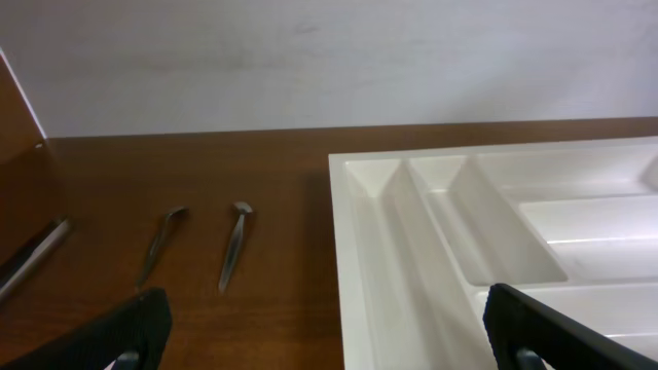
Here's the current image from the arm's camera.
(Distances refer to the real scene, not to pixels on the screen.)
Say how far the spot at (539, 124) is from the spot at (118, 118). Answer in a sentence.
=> The spot at (118, 118) lies at a distance from the spot at (539, 124) of about 76.8 cm.
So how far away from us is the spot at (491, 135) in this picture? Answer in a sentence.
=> Measured from the camera, the spot at (491, 135) is 56.6 cm away.
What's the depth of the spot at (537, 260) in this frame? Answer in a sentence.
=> The photo places the spot at (537, 260) at a depth of 28.2 cm.
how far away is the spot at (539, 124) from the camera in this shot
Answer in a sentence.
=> Along the camera's viewing axis, the spot at (539, 124) is 59.5 cm out.
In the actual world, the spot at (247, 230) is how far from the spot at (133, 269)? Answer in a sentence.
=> The 3D distance between the spot at (247, 230) and the spot at (133, 269) comes to 12.0 cm.
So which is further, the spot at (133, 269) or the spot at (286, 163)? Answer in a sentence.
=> Of the spot at (133, 269) and the spot at (286, 163), the camera is farther from the spot at (286, 163).
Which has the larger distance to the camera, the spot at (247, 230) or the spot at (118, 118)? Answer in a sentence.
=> Of the spot at (247, 230) and the spot at (118, 118), the one with the larger depth is the spot at (118, 118).
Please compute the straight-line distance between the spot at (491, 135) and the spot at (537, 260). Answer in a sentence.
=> The real-world distance between the spot at (491, 135) and the spot at (537, 260) is approximately 33.6 cm.
